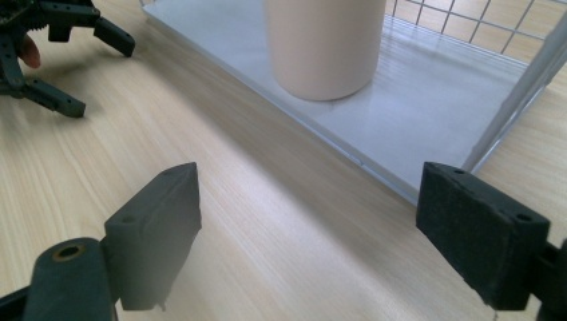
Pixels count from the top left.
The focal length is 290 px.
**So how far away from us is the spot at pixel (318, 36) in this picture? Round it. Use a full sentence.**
Along the camera's viewing axis, the spot at pixel (318, 36) is 7 inches out.

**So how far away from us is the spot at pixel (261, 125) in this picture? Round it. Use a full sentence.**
Along the camera's viewing axis, the spot at pixel (261, 125) is 9 inches out.

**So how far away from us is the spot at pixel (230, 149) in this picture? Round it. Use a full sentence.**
Along the camera's viewing axis, the spot at pixel (230, 149) is 9 inches out.

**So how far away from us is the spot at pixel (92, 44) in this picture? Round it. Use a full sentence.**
Along the camera's viewing axis, the spot at pixel (92, 44) is 14 inches out.

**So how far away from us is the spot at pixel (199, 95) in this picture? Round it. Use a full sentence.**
Along the camera's viewing axis, the spot at pixel (199, 95) is 10 inches out.

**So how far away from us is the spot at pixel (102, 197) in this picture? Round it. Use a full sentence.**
Along the camera's viewing axis, the spot at pixel (102, 197) is 8 inches out.

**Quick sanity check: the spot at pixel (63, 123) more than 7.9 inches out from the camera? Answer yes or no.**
yes

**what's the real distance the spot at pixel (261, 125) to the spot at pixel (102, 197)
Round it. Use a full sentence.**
A string stretched from the spot at pixel (261, 125) to the spot at pixel (102, 197) would measure 5 inches.

